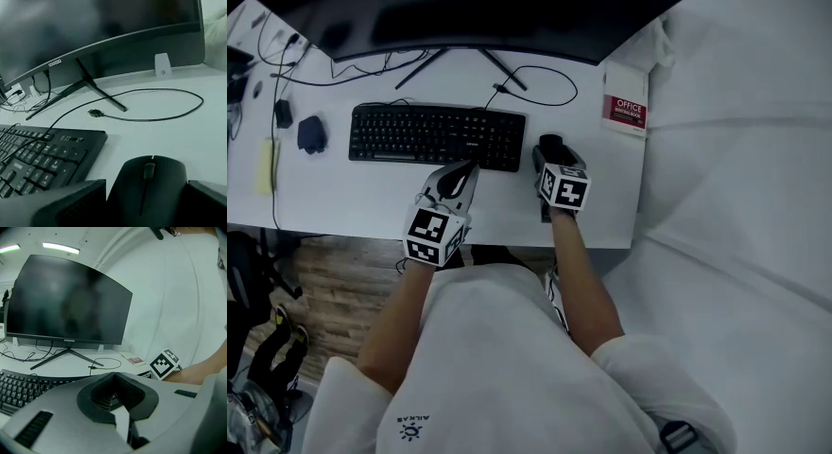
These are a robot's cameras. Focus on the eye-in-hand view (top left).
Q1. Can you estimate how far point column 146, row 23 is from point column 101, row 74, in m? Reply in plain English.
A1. Straight-line distance, point column 101, row 74 to point column 146, row 23: 0.25 m.

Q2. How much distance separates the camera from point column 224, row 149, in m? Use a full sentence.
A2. The z-distance from the camera to point column 224, row 149 is 0.11 m.

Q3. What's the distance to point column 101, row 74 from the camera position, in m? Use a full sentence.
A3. The camera is separated from point column 101, row 74 by 0.42 m.

